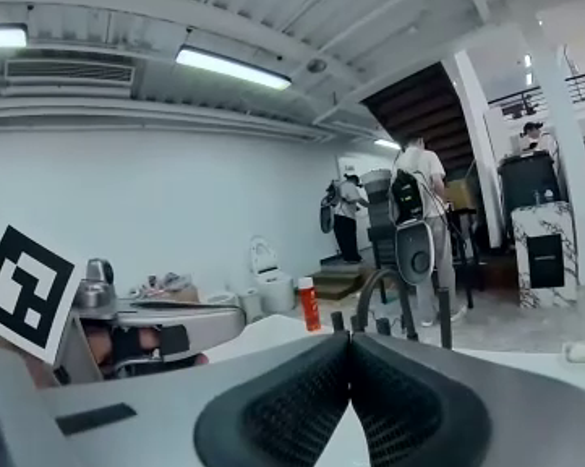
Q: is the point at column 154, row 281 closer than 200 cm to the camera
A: no
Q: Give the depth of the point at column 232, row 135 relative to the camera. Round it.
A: 491 cm
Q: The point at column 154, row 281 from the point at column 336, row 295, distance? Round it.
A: 293 cm
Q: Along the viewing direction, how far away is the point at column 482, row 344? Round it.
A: 189 cm
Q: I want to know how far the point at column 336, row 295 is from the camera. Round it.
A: 444 cm
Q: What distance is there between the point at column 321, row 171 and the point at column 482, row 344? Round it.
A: 518 cm
